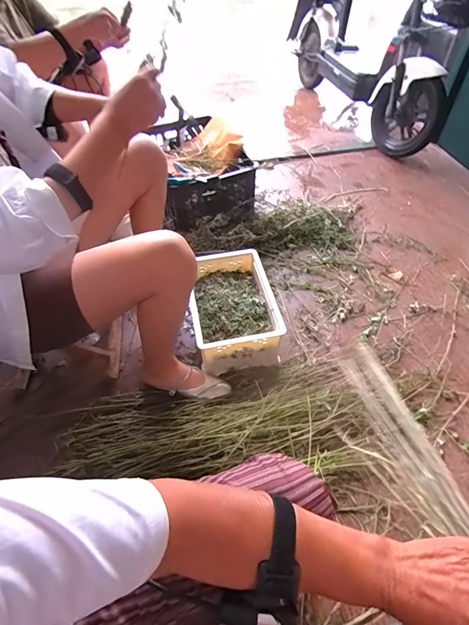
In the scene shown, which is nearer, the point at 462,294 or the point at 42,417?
the point at 42,417

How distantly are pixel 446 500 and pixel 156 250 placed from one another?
1.749 ft

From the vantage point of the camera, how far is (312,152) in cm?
192.1

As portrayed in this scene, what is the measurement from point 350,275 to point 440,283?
1.042ft

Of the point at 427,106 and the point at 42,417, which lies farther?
the point at 427,106

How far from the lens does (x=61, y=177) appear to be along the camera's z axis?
19.17 inches

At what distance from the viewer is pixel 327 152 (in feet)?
6.283

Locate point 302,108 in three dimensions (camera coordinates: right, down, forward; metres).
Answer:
(0.453, -1.365, 2.383)

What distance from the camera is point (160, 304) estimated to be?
0.700 m

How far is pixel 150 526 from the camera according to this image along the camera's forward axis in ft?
0.886

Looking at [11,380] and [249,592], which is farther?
[11,380]

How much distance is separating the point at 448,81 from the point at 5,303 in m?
2.351

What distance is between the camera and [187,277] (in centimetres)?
66.8

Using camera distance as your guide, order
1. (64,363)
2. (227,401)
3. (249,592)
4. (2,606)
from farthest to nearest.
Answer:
(64,363) → (227,401) → (249,592) → (2,606)

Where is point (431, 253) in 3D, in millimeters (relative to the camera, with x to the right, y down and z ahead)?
(777, -235, 1406)

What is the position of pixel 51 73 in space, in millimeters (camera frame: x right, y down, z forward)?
(-525, -687, 1022)

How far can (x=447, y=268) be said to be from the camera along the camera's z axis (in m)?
1.340

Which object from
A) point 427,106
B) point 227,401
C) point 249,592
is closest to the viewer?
point 249,592

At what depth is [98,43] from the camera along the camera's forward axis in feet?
3.610

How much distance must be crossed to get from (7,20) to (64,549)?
1.415m

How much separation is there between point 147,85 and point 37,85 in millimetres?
455

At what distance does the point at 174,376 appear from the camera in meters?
0.945

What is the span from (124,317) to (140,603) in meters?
0.931
